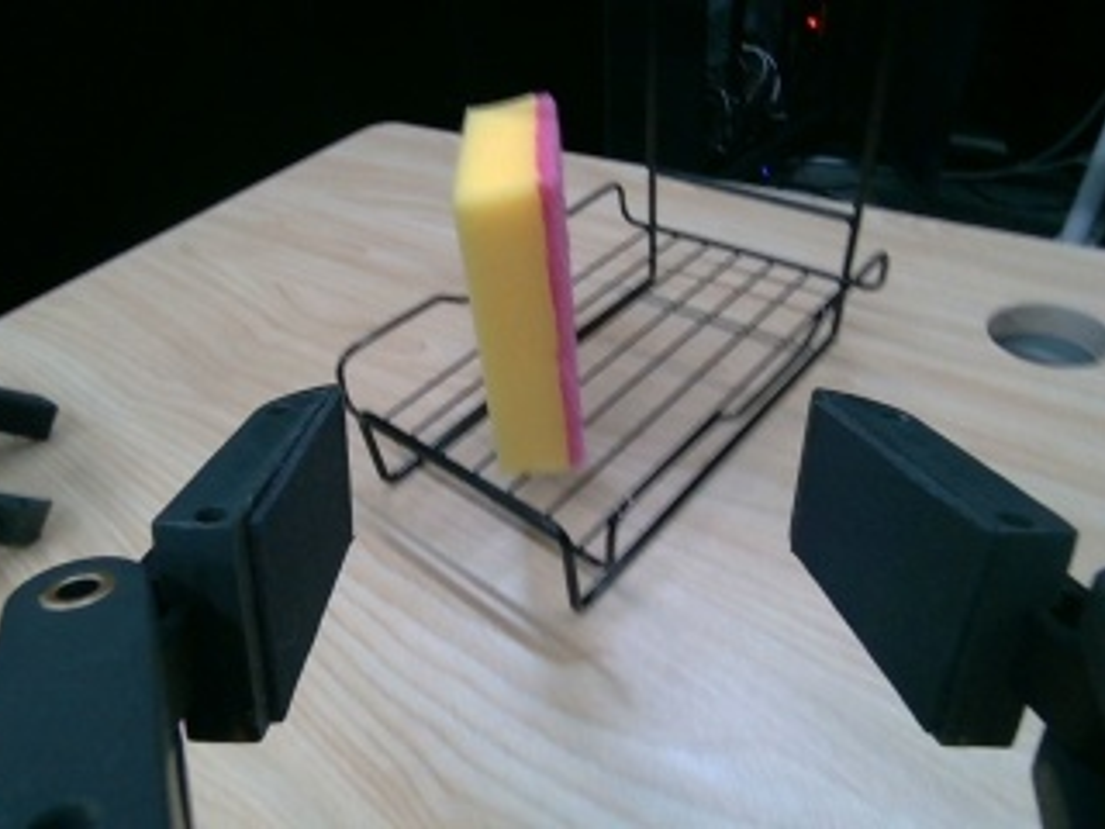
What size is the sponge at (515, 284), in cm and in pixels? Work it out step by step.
Actual span ≈ 12.4 cm
Opposite edges: (501, 100), (531, 472)
Span in the image = sqrt((531 - 501)^2 + (472 - 100)^2) = 373 px
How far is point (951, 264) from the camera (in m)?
0.40
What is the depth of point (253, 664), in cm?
7.1
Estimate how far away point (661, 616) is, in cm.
26.1
